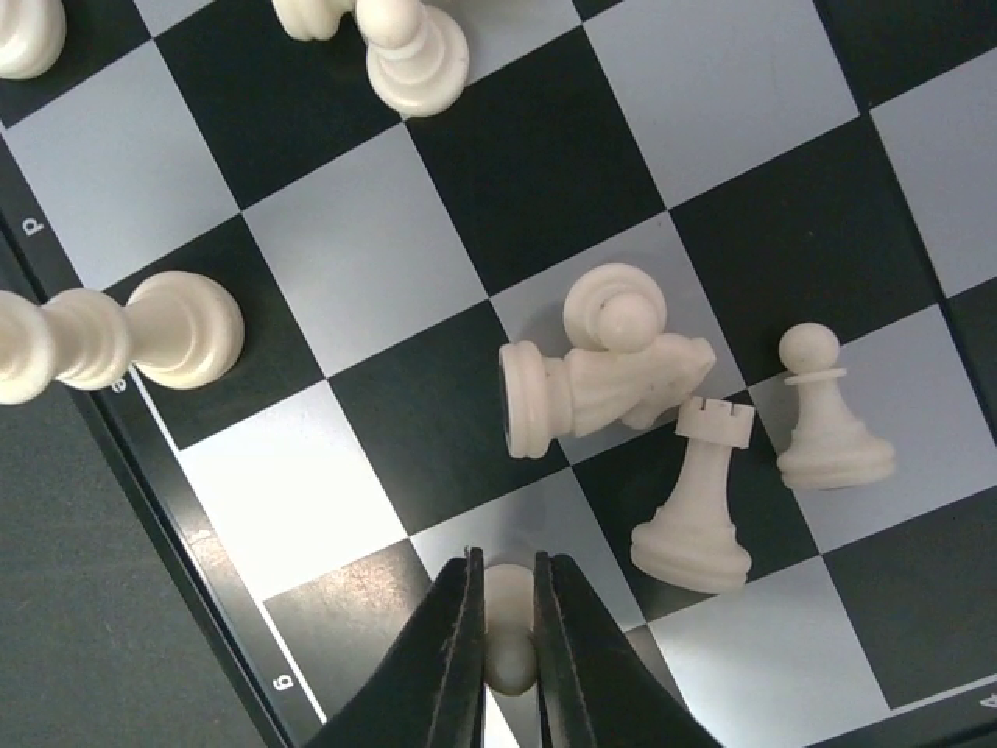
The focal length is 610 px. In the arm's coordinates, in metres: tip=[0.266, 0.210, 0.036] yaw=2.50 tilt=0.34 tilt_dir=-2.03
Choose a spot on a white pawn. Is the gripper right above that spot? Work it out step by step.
White pawn: at (832, 452)
Where the gripper would land: (509, 587)
Error right in the picture ≈ 0.047 m
Error up in the picture ≈ 0.023 m
Picture right, in the arm's axes = (cos(yaw), sin(yaw)) = (cos(2.50), sin(2.50)) = (-0.801, 0.598)
Picture up, in the arm's axes = (-sin(yaw), cos(yaw)) = (-0.598, -0.801)
Move = error right × picture right + error up × picture up = 0.047 × (-0.801, 0.598) + 0.023 × (-0.598, -0.801) = (-0.051, 0.010) m
Target = tip + move = (0.266, 0.210) + (-0.051, 0.010) = (0.215, 0.220) m
Distance to move = √((-0.051)² + 0.010²) = 0.052 m
Lined up (within 0.02 m)? 0.052 ≥ 0.02, so no
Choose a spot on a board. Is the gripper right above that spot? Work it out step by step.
Board: at (784, 156)
Where the gripper would land: (509, 587)
Error right in the picture ≈ 0.043 m
Error up in the picture ≈ 0.067 m
Picture right, in the arm's axes = (cos(yaw), sin(yaw)) = (cos(2.50), sin(2.50)) = (-0.801, 0.598)
Picture up, in the arm's axes = (-sin(yaw), cos(yaw)) = (-0.598, -0.801)
Move = error right × picture right + error up × picture up = 0.043 × (-0.801, 0.598) + 0.067 × (-0.598, -0.801) = (-0.075, -0.028) m
Target = tip + move = (0.266, 0.210) + (-0.075, -0.028) = (0.191, 0.182) m
Distance to move = √((-0.075)² + (-0.028)²) = 0.080 m
Lined up (within 0.02 m)? 0.080 ≥ 0.02, so no
